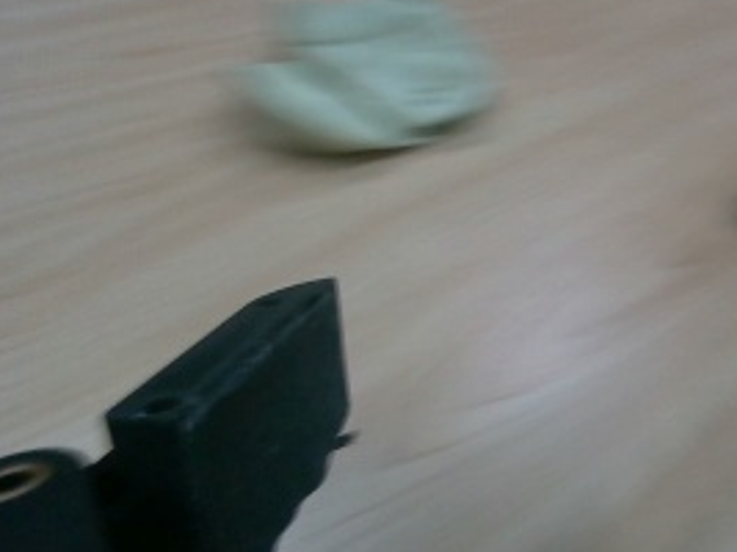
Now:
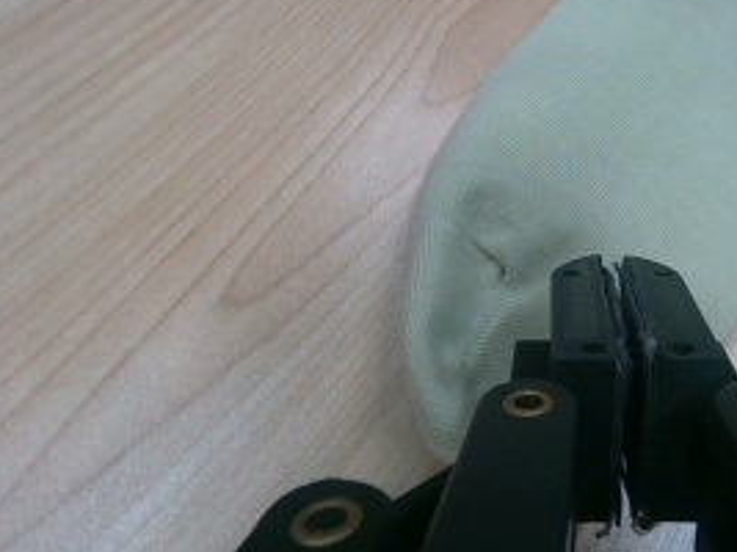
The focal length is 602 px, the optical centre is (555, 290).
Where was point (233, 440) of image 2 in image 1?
[680, 318]
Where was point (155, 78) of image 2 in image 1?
[625, 164]
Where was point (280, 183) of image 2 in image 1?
[690, 220]
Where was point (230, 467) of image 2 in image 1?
[680, 329]
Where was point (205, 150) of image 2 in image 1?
[652, 198]
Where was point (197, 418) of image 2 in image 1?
[662, 305]
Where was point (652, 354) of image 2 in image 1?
on the gripper
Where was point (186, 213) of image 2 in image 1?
[647, 222]
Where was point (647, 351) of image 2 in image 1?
on the gripper
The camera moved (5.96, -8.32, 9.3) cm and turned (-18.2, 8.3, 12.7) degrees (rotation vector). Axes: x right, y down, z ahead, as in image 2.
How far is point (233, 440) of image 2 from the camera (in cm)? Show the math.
In image 1: (680, 318)
Lens distortion: small
Without the rotation = (680, 318) rotated by (18.2, -8.3, -12.7) degrees = (576, 106)
Shift in x = 576 - 233 = 343 px
Pixels from centre = 576 - 555 = 21 px
Depth = (focal length * move right - pixels from centre * move ahead) / shift = (602 * 5.96 - 21 * 9.3) / 343 = (3587.92 - 195.3) / 343 = 3392.62 / 343 = 9.9 cm
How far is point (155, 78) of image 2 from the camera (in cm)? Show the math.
In image 1: (625, 164)
Lens distortion: small
Without the rotation = (625, 164) rotated by (18.2, -8.3, -12.7) degrees = (485, -60)
Shift in x = 485 - 155 = 330 px
Pixels from centre = 485 - 555 = -70 px
Depth = (focal length * move right - pixels from centre * move ahead) / shift = (602 * 5.96 - (-70) * 9.3) / 330 = (3587.92 - (-651)) / 330 = 4238.92 / 330 = 12.8 cm
